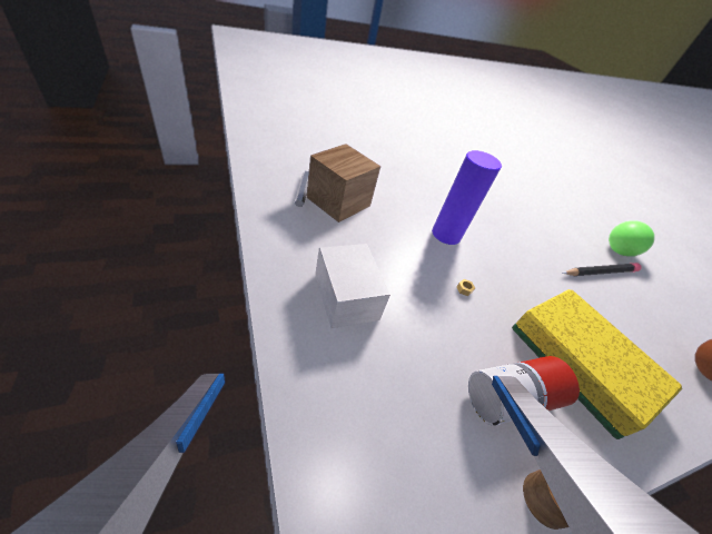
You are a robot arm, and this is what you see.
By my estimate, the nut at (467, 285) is 29.8 cm from the camera.
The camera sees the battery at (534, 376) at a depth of 21.0 cm.
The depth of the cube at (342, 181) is 29.9 cm.
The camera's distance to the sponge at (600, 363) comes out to 23.7 cm.
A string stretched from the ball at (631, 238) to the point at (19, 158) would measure 191.1 cm.
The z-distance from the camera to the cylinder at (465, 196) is 29.7 cm.
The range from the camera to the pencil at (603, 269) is 34.3 cm.
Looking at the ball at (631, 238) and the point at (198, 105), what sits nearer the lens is the ball at (631, 238).
